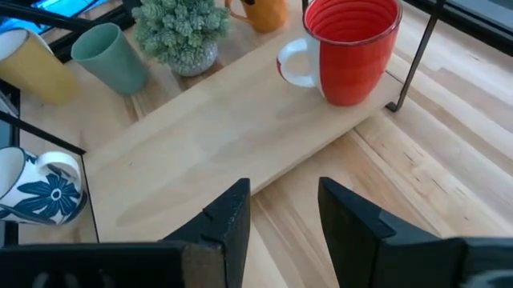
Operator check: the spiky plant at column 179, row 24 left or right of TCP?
Relative to my fingers, the spiky plant at column 179, row 24 is on my left.
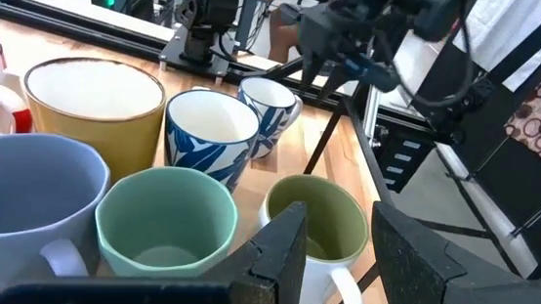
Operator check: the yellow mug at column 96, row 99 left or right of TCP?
Relative to my fingers, the yellow mug at column 96, row 99 is on my left.
